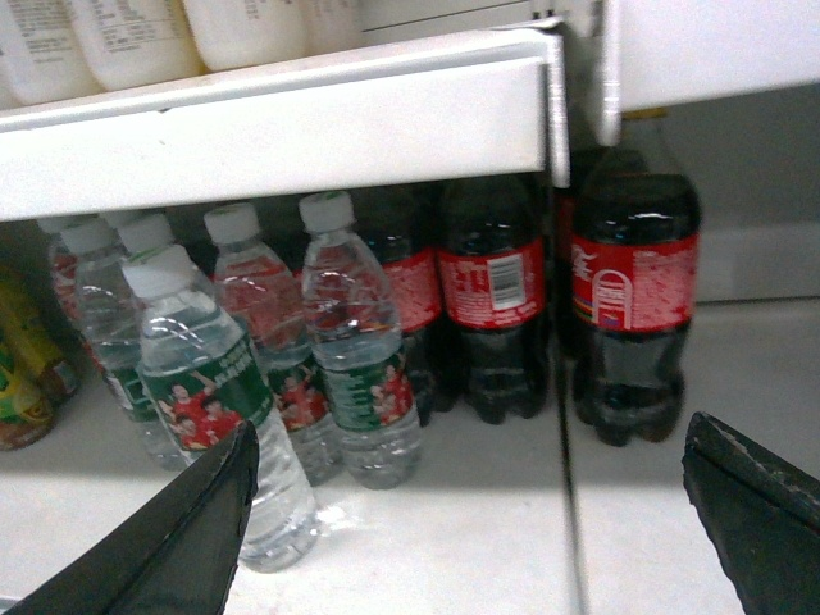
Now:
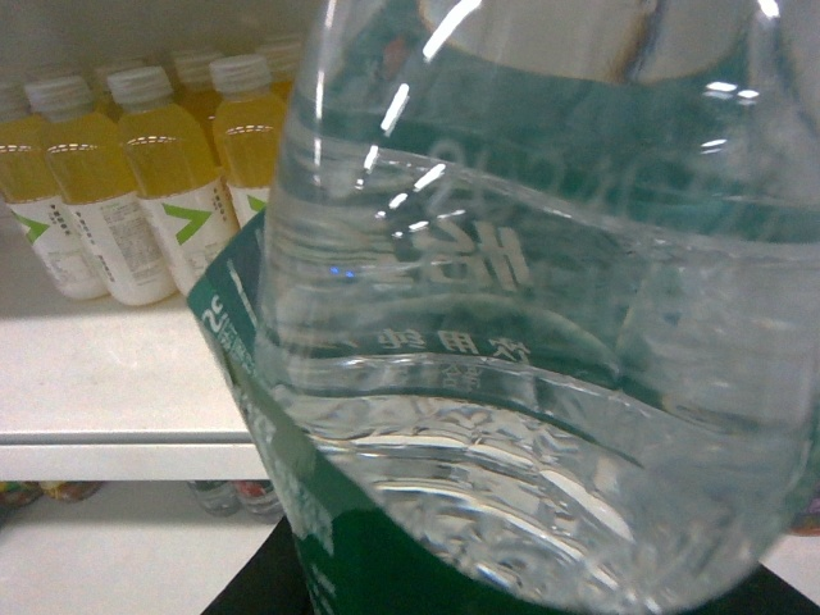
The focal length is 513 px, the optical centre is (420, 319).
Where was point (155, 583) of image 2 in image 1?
[64, 545]
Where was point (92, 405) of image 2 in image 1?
out of view
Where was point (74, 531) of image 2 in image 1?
out of view
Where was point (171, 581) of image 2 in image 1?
[84, 543]
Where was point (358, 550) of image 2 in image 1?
on the gripper
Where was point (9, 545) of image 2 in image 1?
out of view
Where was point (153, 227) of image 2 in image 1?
out of view
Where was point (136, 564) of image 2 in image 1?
[49, 521]
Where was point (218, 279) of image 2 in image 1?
on the gripper
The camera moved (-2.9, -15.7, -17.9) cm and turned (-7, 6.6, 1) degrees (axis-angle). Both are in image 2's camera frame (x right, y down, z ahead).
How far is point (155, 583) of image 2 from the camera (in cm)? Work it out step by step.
Match in image 1: (64, 545)
Lens distortion: small
With the camera's turn undone = (64, 545) rotated by (7, -6.6, -1) degrees = (-7, 497)
Parallax in x = -7 - 155 = -162 px
Pixels from centre = -7 - 420 = -427 px
Depth = (focal length · move right - pixels from centre · move ahead) / parallax = (513 · (-2.9) - (-427) · (-17.9)) / (-162) = (-1487.7 - 7643.3) / (-162) = -9131 / (-162) = 56.4 cm
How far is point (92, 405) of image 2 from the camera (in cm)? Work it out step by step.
Match in image 1: out of view, so can't triangulate
Depth ≈ 35.6 cm
